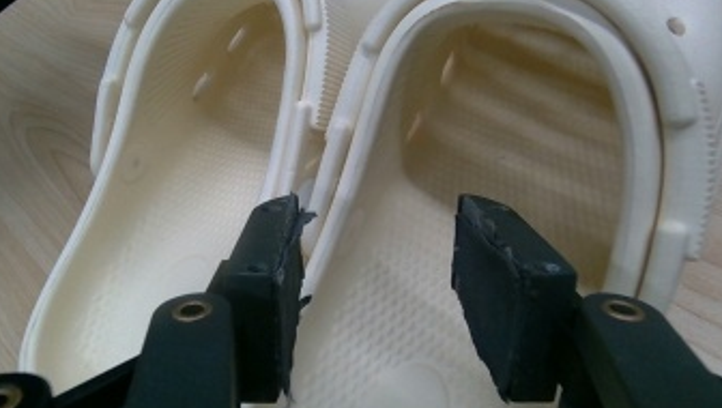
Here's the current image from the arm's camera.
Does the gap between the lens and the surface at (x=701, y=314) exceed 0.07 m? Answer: Yep
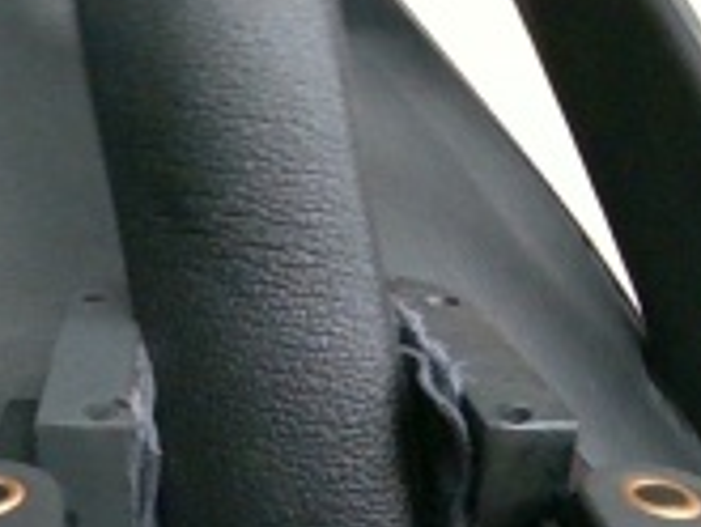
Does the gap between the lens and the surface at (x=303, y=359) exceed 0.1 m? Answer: Nope
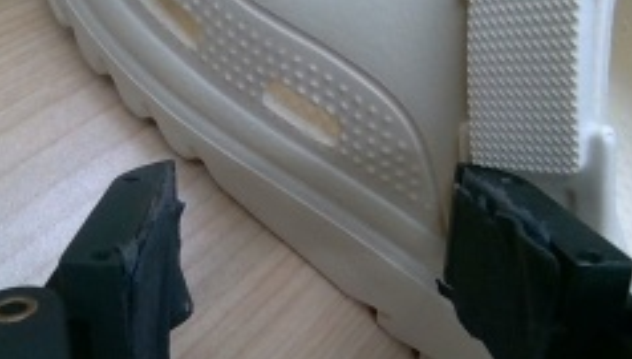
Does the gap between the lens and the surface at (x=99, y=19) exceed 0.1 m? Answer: Yep
